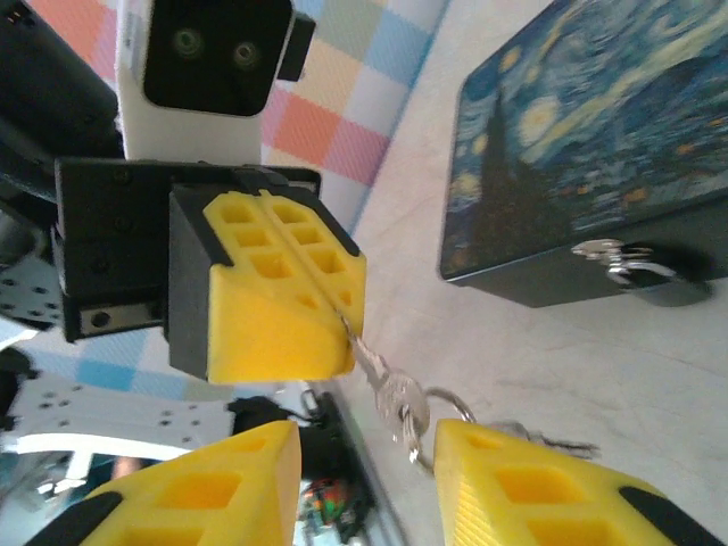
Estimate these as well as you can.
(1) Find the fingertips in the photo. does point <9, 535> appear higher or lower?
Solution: lower
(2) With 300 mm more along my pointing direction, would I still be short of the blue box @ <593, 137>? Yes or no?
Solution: no
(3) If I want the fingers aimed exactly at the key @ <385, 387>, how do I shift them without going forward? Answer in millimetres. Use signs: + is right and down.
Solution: (+5, -2)
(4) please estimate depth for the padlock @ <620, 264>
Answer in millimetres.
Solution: 224
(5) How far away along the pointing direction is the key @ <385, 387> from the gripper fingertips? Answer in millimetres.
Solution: 15
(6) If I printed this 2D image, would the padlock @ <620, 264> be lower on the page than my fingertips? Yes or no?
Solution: no
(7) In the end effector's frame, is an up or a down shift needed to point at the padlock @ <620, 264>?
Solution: down
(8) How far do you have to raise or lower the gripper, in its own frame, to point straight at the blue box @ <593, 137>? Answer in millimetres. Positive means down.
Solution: -35
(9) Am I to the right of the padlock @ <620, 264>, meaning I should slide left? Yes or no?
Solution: no
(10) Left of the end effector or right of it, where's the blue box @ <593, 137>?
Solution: right
